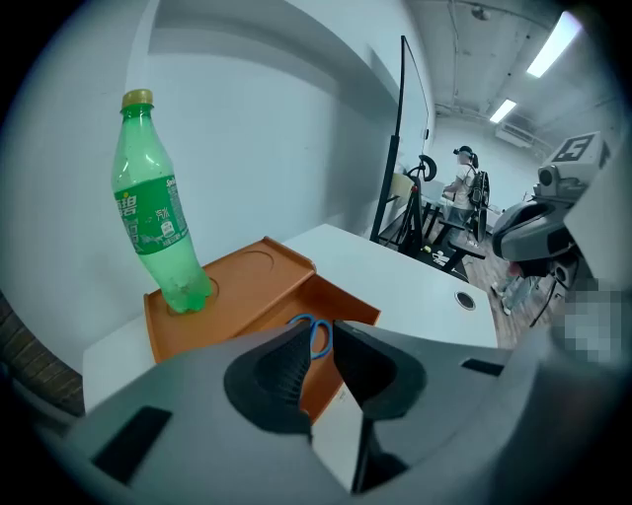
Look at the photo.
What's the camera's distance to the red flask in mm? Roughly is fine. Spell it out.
red flask not visible
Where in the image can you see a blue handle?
<318, 336>
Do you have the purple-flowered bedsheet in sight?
nope
